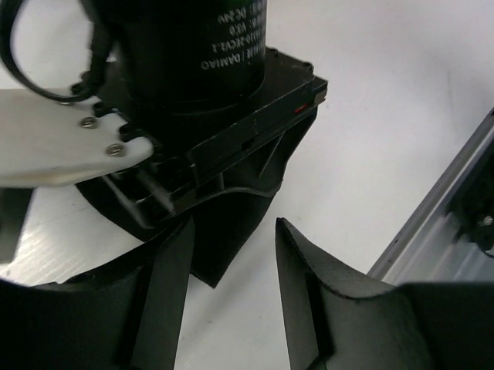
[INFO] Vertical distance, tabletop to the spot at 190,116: 0.111m.
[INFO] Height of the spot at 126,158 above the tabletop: 0.112m.
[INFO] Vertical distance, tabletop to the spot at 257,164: 0.064m.
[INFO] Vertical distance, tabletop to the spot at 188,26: 0.133m.
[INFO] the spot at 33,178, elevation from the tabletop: 0.116m.
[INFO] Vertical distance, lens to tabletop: 0.212m.
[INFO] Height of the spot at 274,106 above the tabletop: 0.115m.
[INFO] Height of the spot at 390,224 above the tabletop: 0.000m.
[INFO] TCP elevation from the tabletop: 0.071m.
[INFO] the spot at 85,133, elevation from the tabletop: 0.105m.
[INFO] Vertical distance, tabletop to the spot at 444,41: 0.000m.
